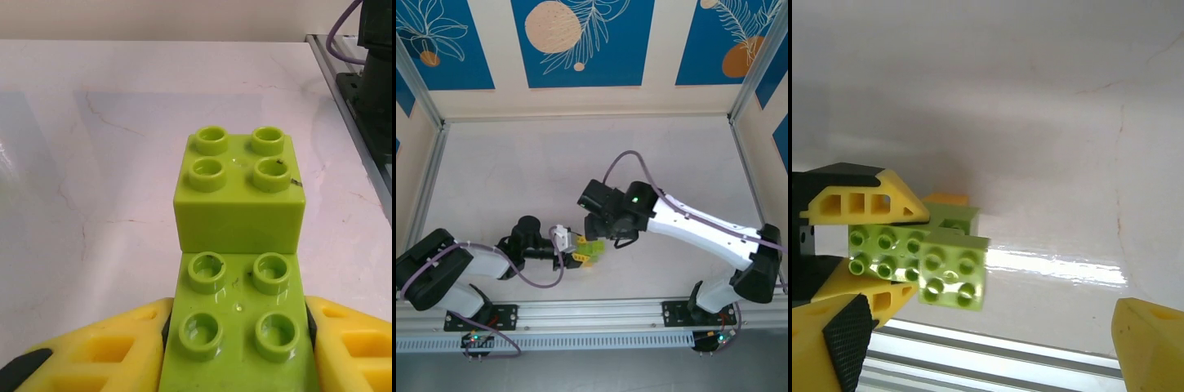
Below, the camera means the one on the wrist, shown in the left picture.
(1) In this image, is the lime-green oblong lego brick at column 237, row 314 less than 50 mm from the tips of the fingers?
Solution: yes
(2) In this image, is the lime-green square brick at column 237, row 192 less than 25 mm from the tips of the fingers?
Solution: no
